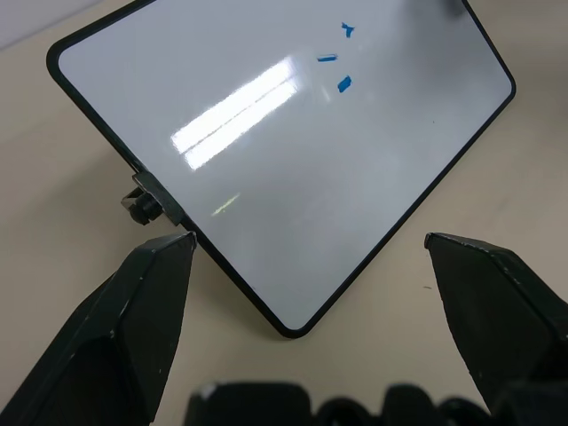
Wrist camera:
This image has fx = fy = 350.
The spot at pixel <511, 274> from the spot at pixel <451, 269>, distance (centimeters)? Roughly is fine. 2
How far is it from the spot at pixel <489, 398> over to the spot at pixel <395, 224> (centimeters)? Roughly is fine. 11
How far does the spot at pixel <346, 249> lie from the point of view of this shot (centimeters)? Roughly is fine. 17
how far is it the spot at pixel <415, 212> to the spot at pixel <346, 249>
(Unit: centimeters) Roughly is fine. 6
